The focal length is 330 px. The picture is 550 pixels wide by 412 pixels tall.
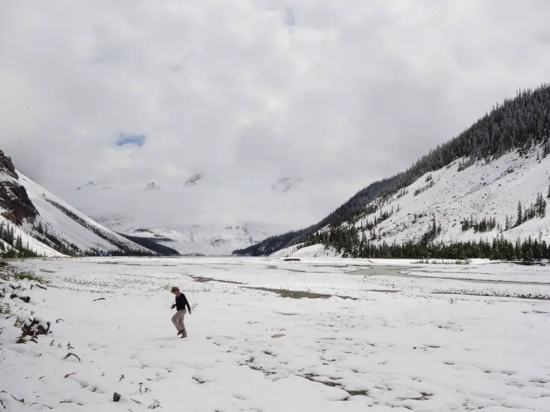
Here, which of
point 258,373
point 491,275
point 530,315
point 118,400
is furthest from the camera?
point 491,275

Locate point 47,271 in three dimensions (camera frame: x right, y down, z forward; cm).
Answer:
(-3408, 992, 5081)

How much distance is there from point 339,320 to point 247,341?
575 centimetres

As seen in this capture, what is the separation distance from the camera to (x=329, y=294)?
88.3ft

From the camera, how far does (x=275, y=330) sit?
15473mm

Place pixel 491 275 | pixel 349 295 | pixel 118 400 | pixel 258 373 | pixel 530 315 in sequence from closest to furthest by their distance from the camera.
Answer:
1. pixel 118 400
2. pixel 258 373
3. pixel 530 315
4. pixel 349 295
5. pixel 491 275

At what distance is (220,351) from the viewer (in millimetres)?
12520

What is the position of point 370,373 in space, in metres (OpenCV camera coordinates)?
(3.03, 5.33, 10.36)

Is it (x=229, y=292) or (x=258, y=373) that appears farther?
(x=229, y=292)

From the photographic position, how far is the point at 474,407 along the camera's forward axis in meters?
8.11

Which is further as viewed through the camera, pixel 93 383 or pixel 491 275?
pixel 491 275

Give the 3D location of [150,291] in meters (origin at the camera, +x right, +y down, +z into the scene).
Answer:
(-10.28, 7.06, 27.67)

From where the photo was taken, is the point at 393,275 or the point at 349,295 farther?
the point at 393,275

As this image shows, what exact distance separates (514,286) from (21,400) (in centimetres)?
4078

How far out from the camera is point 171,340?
45.2 feet

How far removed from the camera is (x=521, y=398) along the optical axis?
27.6 feet

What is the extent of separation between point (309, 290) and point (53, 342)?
21.6m

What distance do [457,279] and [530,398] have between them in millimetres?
38764

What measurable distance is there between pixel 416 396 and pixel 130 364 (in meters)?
8.76

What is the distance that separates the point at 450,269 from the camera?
2484 inches

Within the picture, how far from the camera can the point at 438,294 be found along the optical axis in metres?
27.6

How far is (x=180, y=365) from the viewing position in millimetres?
11009

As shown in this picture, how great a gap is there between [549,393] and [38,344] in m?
15.5
